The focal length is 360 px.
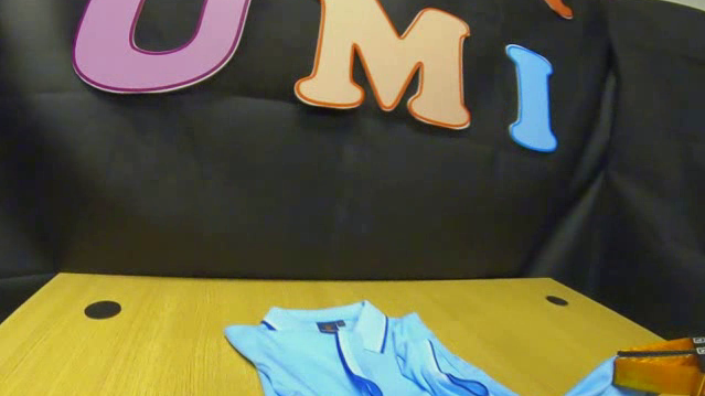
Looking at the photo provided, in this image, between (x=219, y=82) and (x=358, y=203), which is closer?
(x=219, y=82)

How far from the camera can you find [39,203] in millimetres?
397

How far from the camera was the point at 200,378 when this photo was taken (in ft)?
0.869

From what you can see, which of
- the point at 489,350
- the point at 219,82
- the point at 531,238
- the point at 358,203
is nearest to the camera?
the point at 489,350

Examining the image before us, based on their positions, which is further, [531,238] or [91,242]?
[531,238]

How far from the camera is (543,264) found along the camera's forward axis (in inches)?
27.79

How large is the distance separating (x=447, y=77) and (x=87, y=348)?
2.329ft

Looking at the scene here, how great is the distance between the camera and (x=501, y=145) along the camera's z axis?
668 mm

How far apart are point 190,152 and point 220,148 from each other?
0.045 m

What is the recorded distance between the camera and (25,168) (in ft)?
1.235

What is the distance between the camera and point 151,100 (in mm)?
444

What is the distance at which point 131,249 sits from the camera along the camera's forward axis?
0.473 metres

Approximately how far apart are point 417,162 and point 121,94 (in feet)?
1.619

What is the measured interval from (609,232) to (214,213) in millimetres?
807

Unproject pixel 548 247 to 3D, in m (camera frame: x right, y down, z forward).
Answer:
(0.445, 0.103, 0.704)

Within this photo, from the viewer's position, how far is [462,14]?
1.962 feet

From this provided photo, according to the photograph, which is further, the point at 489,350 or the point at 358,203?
the point at 358,203

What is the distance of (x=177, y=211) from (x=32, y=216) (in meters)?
0.259

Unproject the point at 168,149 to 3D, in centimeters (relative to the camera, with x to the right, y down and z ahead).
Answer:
(-26.5, -9.3, 46.8)

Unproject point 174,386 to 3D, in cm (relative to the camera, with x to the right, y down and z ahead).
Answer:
(-15.9, 18.6, 24.3)

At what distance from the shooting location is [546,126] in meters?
0.666

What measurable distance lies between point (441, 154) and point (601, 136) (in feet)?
1.540

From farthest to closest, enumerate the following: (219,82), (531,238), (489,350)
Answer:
(531,238) → (219,82) → (489,350)
